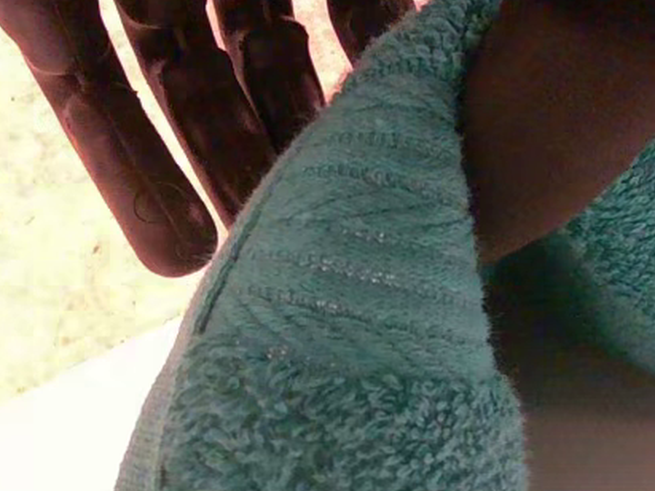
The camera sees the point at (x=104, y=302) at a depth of 64.3 centimeters.
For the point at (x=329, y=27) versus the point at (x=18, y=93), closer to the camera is the point at (x=18, y=93).
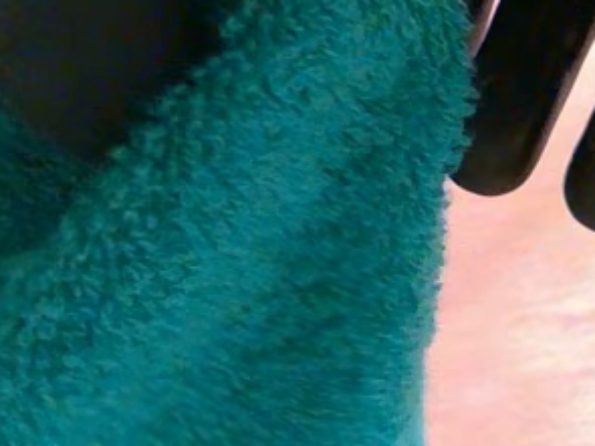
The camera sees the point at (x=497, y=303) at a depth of 59.2 centimeters.
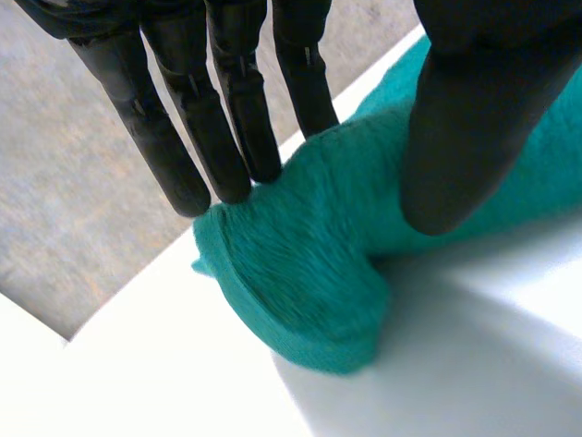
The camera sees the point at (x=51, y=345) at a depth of 53.7 centimeters.
